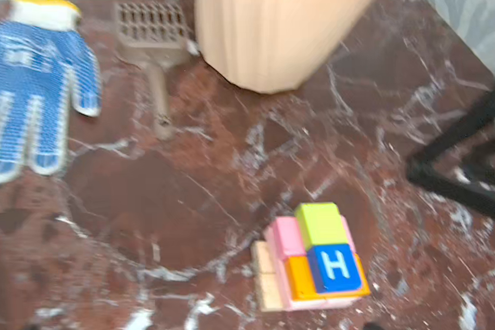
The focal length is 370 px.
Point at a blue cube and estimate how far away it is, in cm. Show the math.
Pixel: (333, 264)
Opposite edges: (312, 274), (356, 263)
Apparent span = sqrt((356 - 312)^2 + (274 - 263)^2) = 45 px
Physical span: about 3.5 cm
Distance from the camera = focal length * physical span / apparent span = 370 * 3.5 / 45 = 28.8 cm
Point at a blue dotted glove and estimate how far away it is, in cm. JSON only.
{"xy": [29, 68], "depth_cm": 37.9}
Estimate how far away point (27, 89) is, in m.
0.366
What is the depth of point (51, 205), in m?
0.312
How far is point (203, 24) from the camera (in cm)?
39.9
